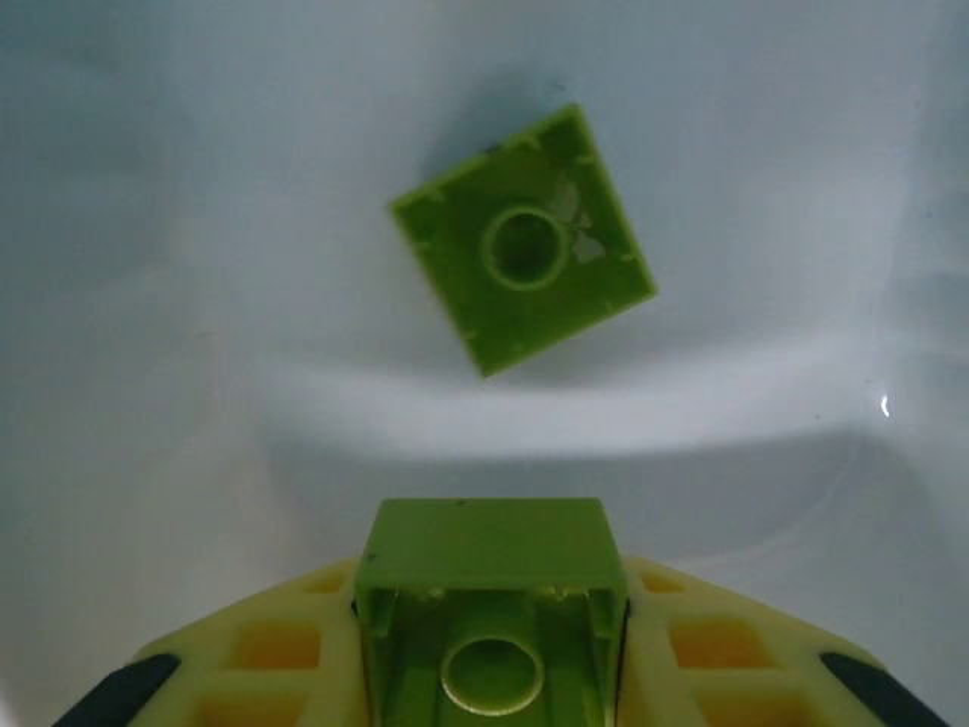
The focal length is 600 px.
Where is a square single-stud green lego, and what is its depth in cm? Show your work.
Position in the image: (520, 235)
Edges: (482, 153), (573, 334)
Size in pixels = sqrt((573 - 482)^2 + (334 - 153)^2) = 203 px
Real size: about 3.1 cm
Depth = focal length * real size / size in pixels = 600 * 3.1 / 203 = 9.2 cm
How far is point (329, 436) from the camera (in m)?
0.12
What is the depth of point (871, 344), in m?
0.12
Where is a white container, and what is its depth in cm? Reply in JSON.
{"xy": [233, 364], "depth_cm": 11.8}
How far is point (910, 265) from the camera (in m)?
0.11
